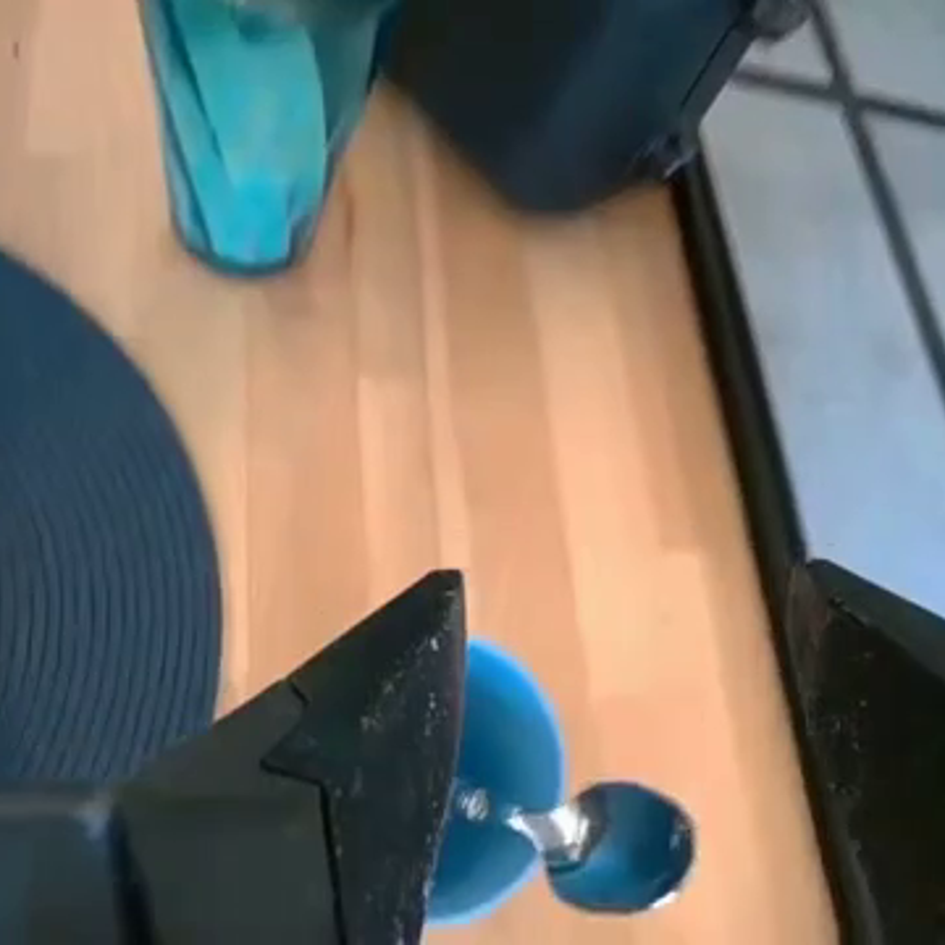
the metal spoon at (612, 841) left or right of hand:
Right
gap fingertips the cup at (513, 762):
16.9 cm
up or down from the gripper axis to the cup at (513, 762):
Down
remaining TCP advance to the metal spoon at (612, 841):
7.5 cm
